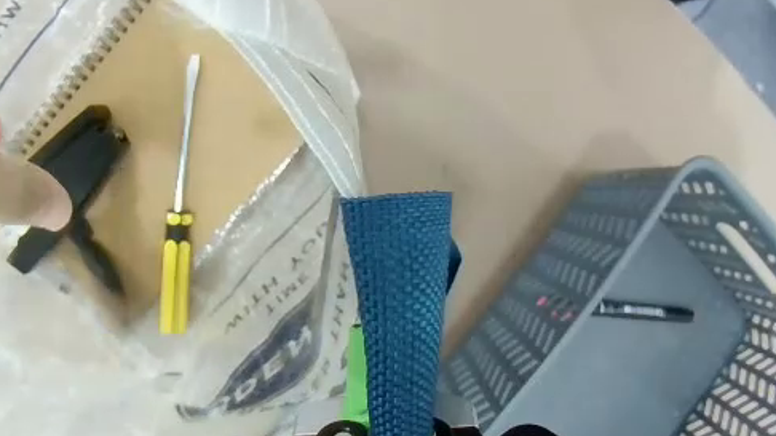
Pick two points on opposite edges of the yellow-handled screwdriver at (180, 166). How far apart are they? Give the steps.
Physical size ≈ 17.6 cm
Endpoints: (173, 333), (186, 62)
Size in the image = sqrt((186 - 173)^2 + (333 - 62)^2) = 271 px
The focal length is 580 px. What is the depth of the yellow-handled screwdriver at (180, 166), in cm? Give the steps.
Distance = focal length * physical size / size in the image = 580 * 17.6 / 271 = 37.7 cm
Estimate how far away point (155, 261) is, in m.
0.375
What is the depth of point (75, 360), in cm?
38.6
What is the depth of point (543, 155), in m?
0.371
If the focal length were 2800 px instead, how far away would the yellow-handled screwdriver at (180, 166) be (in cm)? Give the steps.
Distance = focal length * physical size / size in the image = 2800 * 17.6 / 271 = 181.8 cm
